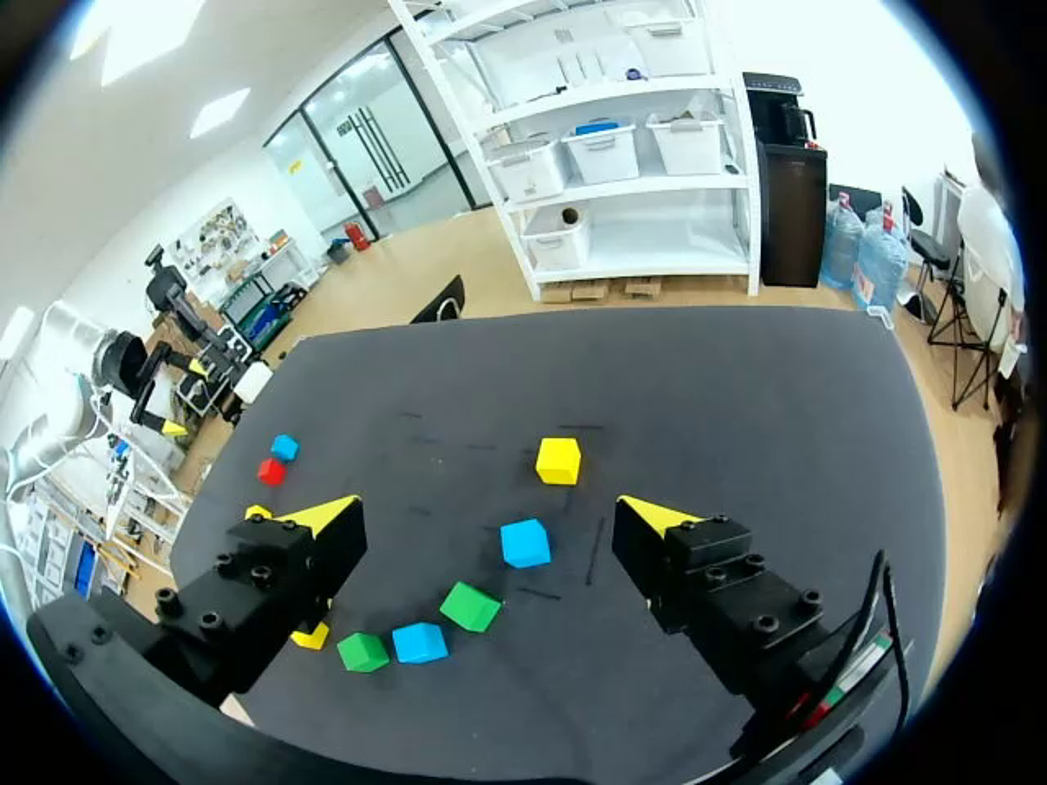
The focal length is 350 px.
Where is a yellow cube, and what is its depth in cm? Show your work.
Position in the image: (558, 465)
Edges: (537, 462), (579, 462)
Size in pixels = 579 - 537 = 42 px
Actual size: about 3.6 cm
Depth = focal length * actual size / size in pixels = 350 * 3.6 / 42 = 30.0 cm
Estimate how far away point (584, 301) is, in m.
1.672
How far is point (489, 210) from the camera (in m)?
3.270
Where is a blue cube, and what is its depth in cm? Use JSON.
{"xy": [525, 540], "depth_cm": 24.0}
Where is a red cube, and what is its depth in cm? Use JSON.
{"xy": [270, 473], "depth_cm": 43.0}
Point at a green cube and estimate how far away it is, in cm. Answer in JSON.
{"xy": [467, 605], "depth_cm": 21.7}
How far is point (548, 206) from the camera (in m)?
1.658
